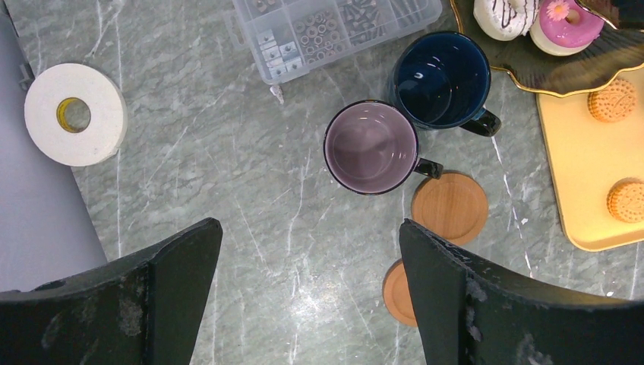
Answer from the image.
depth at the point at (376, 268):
407 mm
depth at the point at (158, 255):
96 mm
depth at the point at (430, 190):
389 mm
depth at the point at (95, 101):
387 mm
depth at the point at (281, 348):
421 mm
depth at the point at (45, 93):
387 mm
